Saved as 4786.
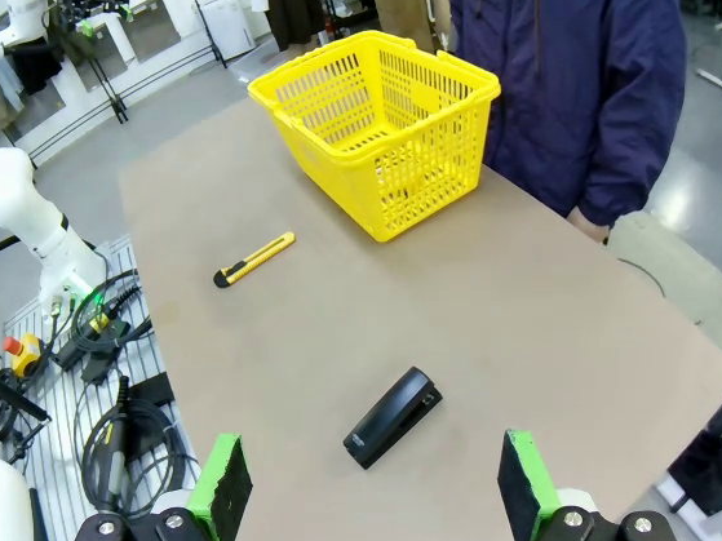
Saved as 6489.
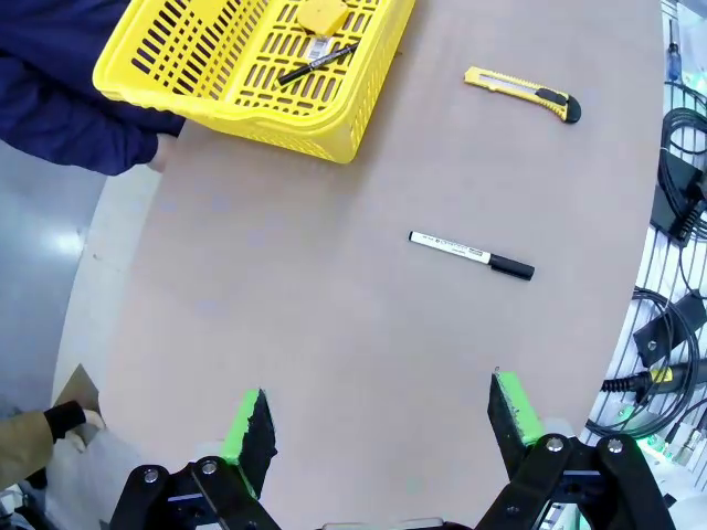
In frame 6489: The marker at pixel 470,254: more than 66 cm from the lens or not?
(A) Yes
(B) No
B
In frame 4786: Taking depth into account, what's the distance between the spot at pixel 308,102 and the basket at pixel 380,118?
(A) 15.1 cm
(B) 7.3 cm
A
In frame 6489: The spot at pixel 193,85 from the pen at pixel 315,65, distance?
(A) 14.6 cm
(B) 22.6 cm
A
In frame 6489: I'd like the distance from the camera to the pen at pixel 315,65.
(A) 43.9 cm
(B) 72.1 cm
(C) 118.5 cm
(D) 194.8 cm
A
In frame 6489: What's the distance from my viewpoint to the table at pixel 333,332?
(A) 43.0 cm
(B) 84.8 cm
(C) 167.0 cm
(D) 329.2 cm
A
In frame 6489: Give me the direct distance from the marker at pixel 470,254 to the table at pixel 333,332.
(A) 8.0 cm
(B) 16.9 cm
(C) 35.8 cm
B
